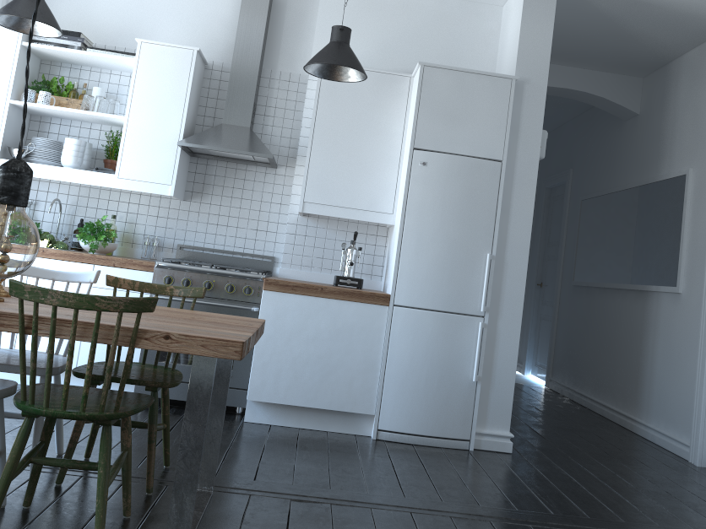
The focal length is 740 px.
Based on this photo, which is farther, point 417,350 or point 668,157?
point 668,157

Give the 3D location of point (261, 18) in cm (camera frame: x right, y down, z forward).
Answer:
(-66, -177, 525)

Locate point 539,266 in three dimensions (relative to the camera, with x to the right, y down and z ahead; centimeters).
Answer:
(233, 2, 927)

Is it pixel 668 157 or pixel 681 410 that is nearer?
pixel 681 410

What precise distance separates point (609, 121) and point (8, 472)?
6493 millimetres

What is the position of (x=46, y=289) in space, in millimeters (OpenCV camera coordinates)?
(-951, 75, 2368)

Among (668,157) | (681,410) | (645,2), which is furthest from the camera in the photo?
(668,157)

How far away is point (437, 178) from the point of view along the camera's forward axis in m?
4.64

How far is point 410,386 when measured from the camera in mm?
4630

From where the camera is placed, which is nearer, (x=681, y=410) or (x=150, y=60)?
(x=150, y=60)

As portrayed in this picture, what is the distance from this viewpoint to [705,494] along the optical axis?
4.30 metres

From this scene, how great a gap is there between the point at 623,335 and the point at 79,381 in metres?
4.41

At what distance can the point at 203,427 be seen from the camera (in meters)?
2.62

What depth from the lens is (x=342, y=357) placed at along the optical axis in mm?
4634

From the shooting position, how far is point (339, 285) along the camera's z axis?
530 centimetres

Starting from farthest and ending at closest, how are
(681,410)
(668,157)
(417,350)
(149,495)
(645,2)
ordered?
(668,157) → (681,410) → (645,2) → (417,350) → (149,495)

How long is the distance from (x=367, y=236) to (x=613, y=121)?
133 inches

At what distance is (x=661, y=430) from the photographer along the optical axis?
563cm

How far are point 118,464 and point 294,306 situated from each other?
6.75ft

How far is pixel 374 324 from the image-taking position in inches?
183

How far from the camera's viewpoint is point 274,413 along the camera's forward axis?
4682 millimetres

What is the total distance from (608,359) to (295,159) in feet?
11.4

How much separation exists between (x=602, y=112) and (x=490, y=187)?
11.7ft
